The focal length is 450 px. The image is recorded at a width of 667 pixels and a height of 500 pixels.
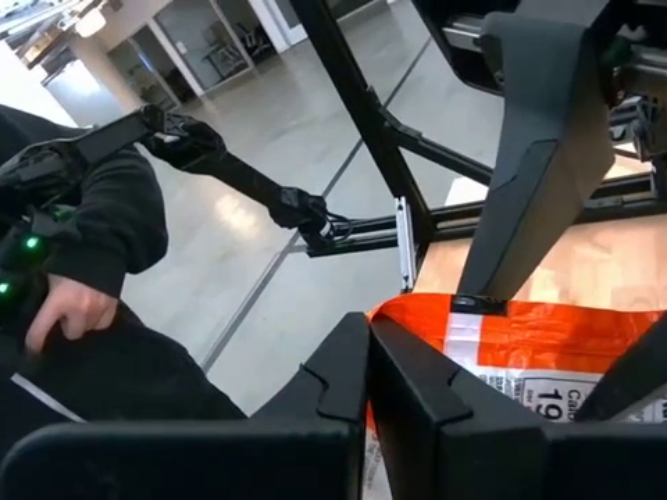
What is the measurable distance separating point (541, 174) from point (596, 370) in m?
0.051

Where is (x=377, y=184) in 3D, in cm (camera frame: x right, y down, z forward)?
(28.8, -44.0, 302.1)

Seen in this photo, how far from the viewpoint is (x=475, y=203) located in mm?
802

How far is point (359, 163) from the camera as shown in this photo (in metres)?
3.400

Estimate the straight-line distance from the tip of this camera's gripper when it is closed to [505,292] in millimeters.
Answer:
43

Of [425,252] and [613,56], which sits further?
[425,252]

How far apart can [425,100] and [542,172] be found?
375.2 centimetres

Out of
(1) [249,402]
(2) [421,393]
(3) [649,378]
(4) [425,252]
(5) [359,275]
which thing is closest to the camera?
(2) [421,393]

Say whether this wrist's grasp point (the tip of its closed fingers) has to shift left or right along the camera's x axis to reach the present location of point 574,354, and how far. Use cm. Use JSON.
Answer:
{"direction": "right", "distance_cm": 5.3}

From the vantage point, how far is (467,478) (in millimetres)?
51

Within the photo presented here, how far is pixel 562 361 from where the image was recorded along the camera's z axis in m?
0.112

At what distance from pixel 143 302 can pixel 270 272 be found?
1282 millimetres

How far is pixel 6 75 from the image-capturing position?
426.5 centimetres

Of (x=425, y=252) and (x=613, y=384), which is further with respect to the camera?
(x=425, y=252)

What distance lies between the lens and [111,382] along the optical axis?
0.645 m

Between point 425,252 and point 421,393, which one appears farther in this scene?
point 425,252

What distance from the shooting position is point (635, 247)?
0.586 meters

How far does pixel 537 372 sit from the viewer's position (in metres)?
0.111

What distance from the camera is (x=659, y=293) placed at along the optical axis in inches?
20.62

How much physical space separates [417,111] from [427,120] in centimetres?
26.6

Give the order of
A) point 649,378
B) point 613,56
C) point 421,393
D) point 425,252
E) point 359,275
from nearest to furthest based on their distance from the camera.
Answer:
point 421,393 → point 649,378 → point 613,56 → point 425,252 → point 359,275

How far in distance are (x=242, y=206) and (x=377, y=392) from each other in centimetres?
406.9

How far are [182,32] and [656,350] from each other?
6.320 m

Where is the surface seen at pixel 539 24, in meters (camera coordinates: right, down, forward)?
(0.051, -0.056, 0.113)

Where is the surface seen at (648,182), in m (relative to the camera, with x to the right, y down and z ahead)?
(0.437, -0.094, 0.633)

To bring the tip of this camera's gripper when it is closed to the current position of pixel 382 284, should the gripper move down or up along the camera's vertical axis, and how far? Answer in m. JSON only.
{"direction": "down", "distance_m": 0.158}

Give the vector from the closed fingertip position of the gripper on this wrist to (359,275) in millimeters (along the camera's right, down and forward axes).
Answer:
(132, 124, 2392)
